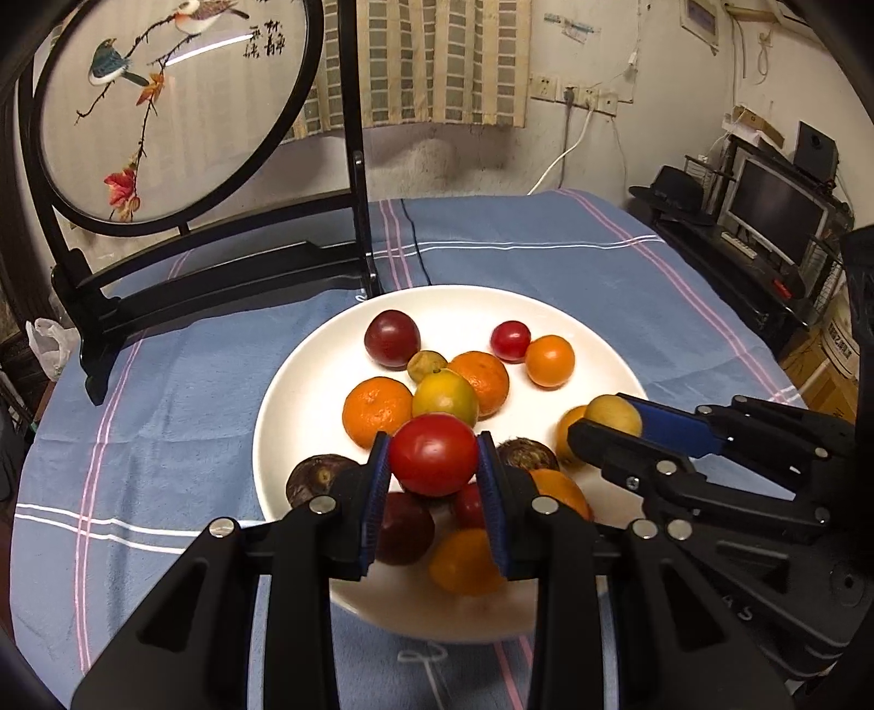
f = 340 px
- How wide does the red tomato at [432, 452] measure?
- 1.2 inches or so.
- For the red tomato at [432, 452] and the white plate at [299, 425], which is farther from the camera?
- Farther: the white plate
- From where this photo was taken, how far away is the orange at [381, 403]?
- 7.3 inches, roughly.
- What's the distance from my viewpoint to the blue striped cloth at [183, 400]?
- About 9.2 inches.
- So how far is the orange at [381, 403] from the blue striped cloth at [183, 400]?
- Roughly 7.6 inches.
